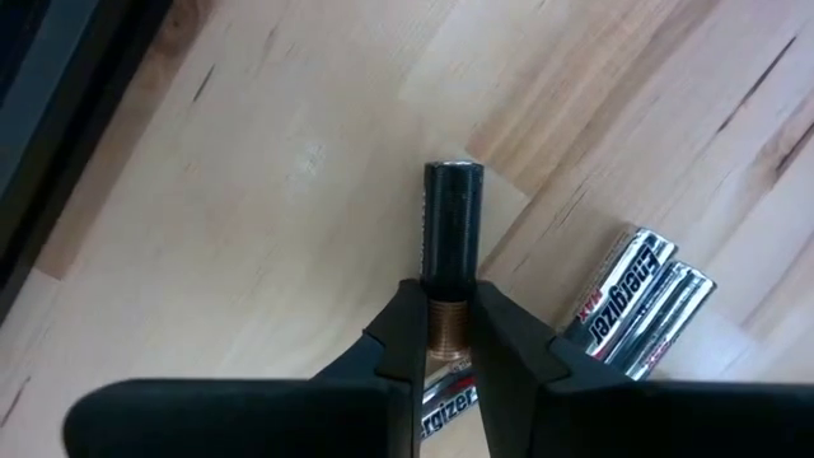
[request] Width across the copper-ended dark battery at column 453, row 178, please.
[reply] About 0.013 m.
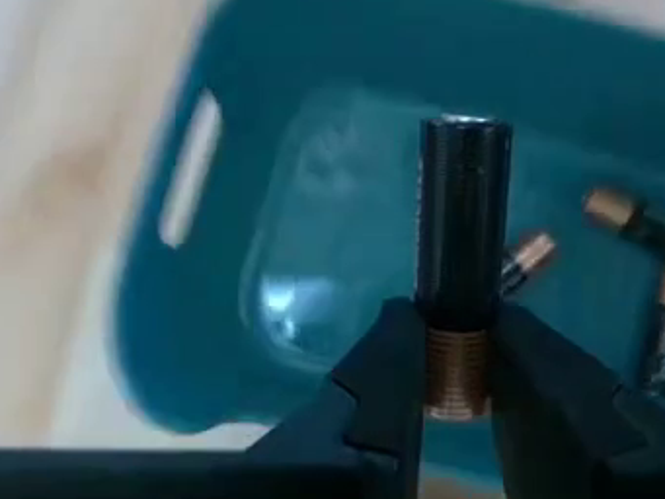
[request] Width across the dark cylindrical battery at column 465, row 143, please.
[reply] About 0.013 m.
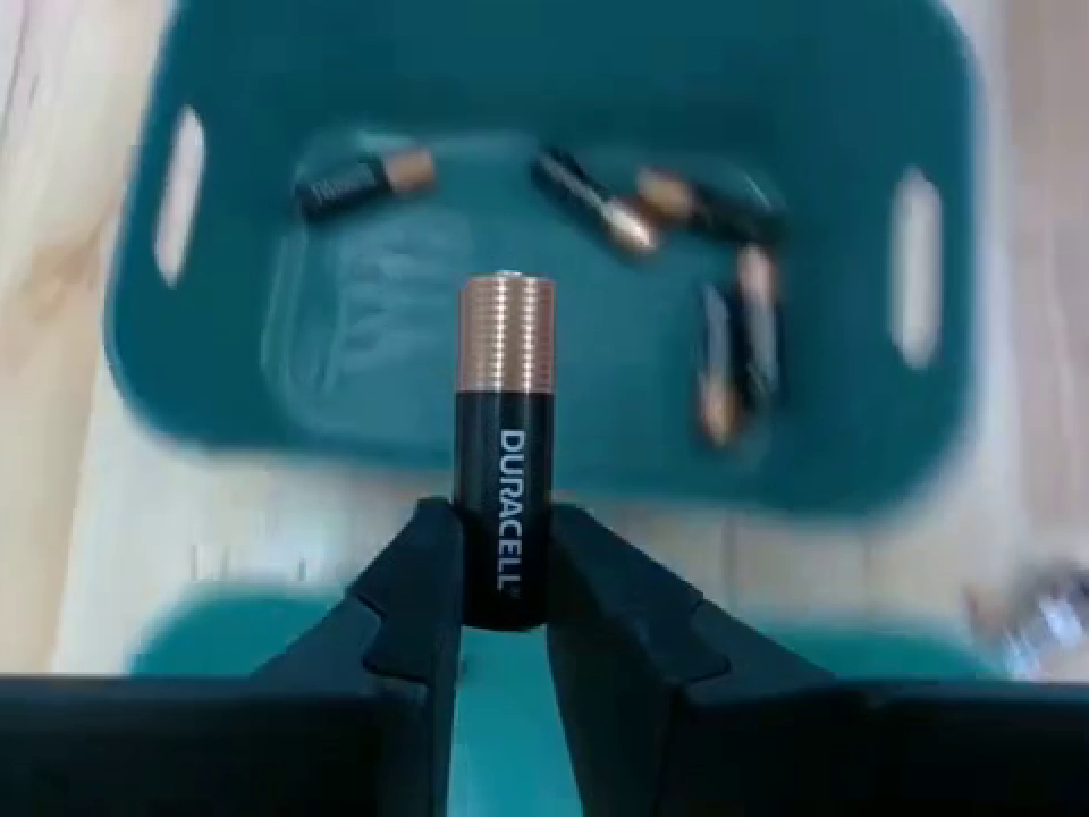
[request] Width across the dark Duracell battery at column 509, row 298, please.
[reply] About 0.012 m.
